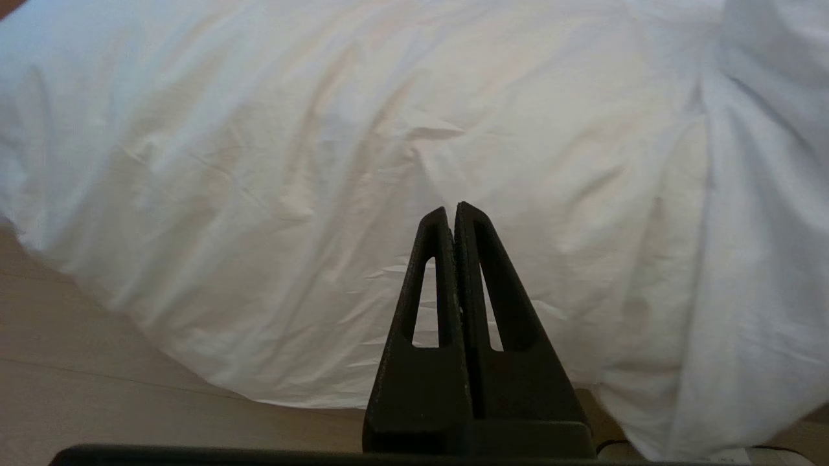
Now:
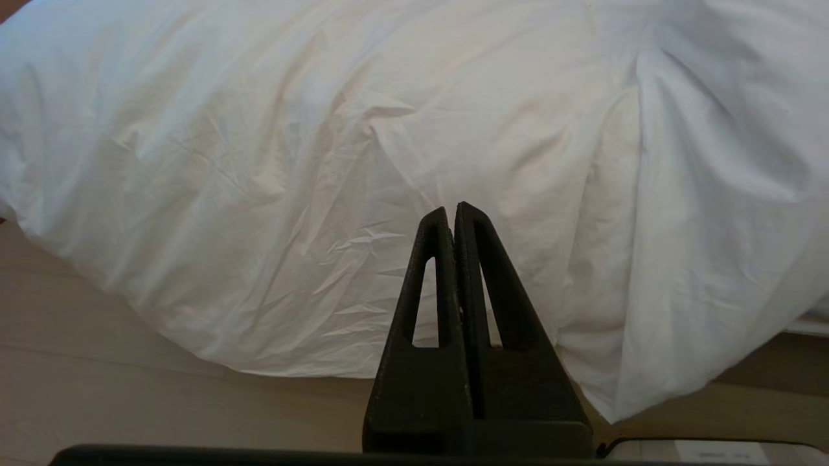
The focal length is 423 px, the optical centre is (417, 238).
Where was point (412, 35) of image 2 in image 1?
[456, 49]
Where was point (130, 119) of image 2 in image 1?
[145, 129]
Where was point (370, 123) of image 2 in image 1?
[414, 145]
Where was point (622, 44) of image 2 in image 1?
[680, 66]
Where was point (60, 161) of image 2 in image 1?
[66, 172]
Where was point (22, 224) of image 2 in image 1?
[21, 238]
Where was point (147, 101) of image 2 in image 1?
[165, 111]
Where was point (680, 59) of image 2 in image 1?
[749, 86]
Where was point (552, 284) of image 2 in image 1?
[604, 323]
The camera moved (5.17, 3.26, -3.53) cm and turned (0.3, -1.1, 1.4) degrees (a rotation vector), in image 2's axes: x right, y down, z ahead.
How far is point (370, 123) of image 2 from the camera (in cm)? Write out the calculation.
Match in image 1: (414, 145)
Lens distortion: small
Without the rotation = (414, 145) rotated by (-0.3, 1.1, -1.4) degrees = (420, 147)
Shift in x = 420 - 370 = 50 px
Pixels from centre = 420 - 417 = 3 px
Depth = (focal length * move right - pixels from centre * move ahead) / shift = (423 * 5.17 - 3 * (-3.53)) / 50 = (2186.91 - (-10.59)) / 50 = 2197.5 / 50 = 44.0 cm
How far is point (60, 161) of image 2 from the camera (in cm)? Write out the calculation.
Match in image 1: (66, 172)
Lens distortion: small
Without the rotation = (66, 172) rotated by (-0.3, 1.1, -1.4) degrees = (78, 184)
Shift in y = 184 - 161 = 23 px
Pixels from centre = 184 - 238 = -54 px
Depth = (focal length * move down - pixels from centre * move ahead) / shift = (423 * 3.26 - (-54) * (-3.53)) / 23 = (1378.98 - 190.62) / 23 = 1188.36 / 23 = 51.7 cm
